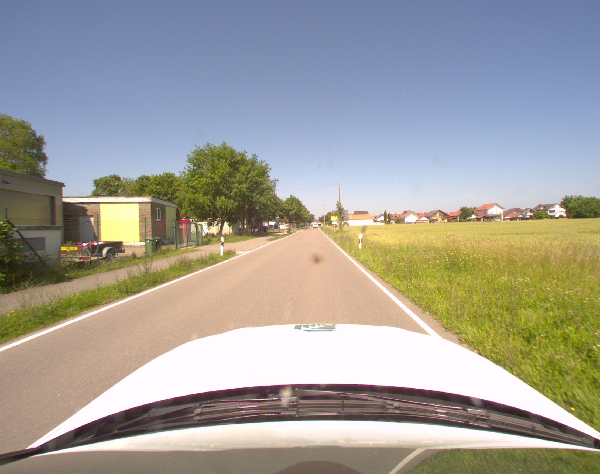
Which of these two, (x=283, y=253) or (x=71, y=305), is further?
(x=283, y=253)

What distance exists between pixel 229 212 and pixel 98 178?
4414 centimetres

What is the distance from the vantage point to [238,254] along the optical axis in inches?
594

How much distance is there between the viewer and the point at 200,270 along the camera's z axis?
32.0 ft

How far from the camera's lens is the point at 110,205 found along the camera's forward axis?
20672 mm

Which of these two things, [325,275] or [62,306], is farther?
[325,275]

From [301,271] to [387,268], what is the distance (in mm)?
2735

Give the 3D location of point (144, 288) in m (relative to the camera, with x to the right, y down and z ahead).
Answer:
(-3.91, 1.28, 6.87)

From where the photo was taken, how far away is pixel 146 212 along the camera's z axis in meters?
21.1

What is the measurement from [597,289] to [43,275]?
13393 millimetres

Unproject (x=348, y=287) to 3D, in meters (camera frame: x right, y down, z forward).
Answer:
(1.21, 1.23, 6.51)

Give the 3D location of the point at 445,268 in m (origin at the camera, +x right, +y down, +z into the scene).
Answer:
(4.27, 0.89, 7.49)

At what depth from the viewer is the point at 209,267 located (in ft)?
33.9

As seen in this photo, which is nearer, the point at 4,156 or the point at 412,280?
the point at 412,280

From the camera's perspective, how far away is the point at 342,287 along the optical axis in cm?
648

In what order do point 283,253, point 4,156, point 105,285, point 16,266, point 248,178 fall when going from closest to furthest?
point 105,285 → point 16,266 → point 283,253 → point 248,178 → point 4,156

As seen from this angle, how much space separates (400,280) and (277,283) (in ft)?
10.4

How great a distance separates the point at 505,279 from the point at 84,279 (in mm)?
11606

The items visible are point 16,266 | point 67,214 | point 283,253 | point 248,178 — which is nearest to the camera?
point 16,266

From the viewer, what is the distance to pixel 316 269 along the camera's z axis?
9.24 metres

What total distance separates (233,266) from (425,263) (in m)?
6.95

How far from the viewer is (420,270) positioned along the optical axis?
7.35 m

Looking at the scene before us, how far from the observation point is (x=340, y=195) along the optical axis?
3713 cm
